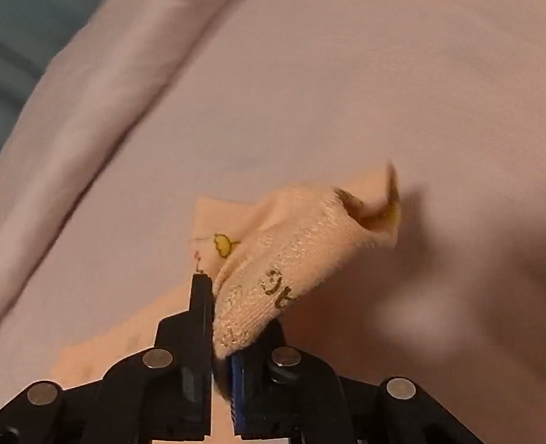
- Would the spot located at <295, 252> be more than 4 cm from the camera in this shot? Yes or no?
- Yes
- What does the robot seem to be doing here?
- Picking up or handling a cloth item
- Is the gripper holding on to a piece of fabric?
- Yes, it is.
- distance from camera to the bedcover located at <457, 46>? Report lengths in cm. A rough figure will do. Use a full sentence.
- In this image, the depth of the bedcover located at <457, 46> is roughly 15 cm.
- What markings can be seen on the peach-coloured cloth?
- It has small printed figures on it, including a yellow one with a dark outline.
- Length of the straight line joining the bedcover located at <457, 46> and the spot located at <295, 252>? Report lengths in cm. A rough figure will do. Use a full sentence.
- The bedcover located at <457, 46> and the spot located at <295, 252> sit about 14 cm from each other.
